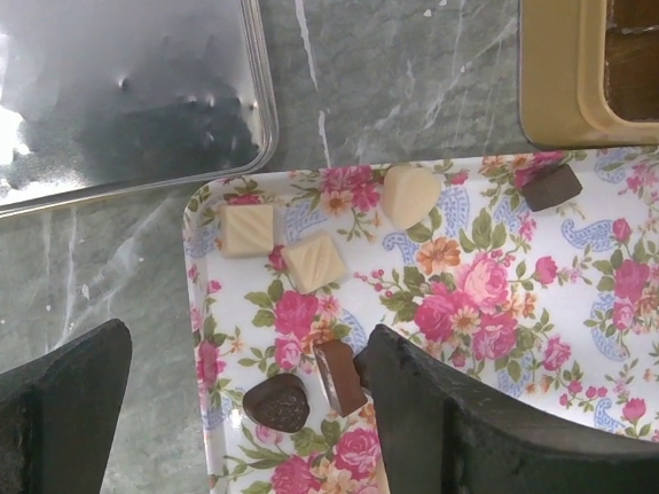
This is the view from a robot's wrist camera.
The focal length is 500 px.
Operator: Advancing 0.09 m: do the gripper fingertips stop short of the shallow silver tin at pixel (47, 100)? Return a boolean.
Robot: true
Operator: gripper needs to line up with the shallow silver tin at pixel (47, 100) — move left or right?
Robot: left
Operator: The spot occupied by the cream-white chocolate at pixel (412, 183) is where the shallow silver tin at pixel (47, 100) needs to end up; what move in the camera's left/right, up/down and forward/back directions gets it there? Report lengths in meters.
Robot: 0.178 m right, 0.040 m down, 0.004 m forward
